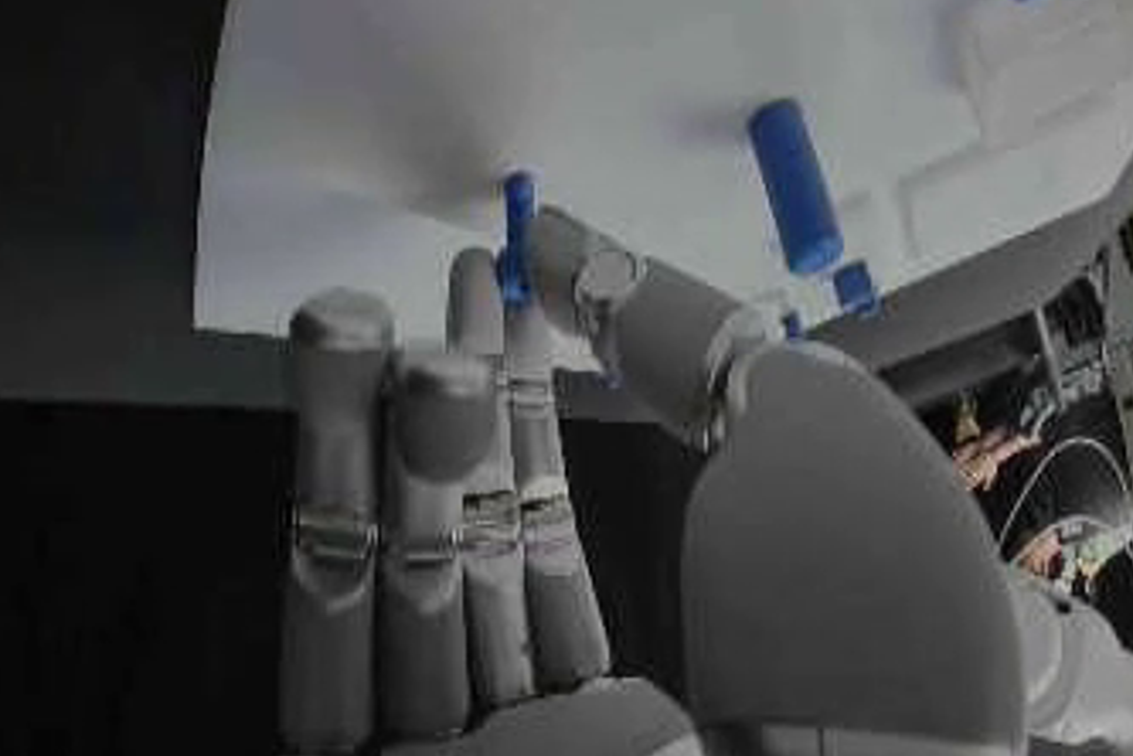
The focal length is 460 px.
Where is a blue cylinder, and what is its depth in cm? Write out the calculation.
Location: (787, 165)
Opposite edges: (770, 102), (820, 272)
Apparent size = √((820 − 770)² + (272 − 102)²) = 177 px
Physical size ≈ 4.0 cm
Distance from the camera = focal length × physical size ÷ apparent size = 460 × 4.0 ÷ 177 = 10.4 cm
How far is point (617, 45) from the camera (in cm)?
9.5
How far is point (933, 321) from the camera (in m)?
0.446
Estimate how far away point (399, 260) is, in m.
0.151
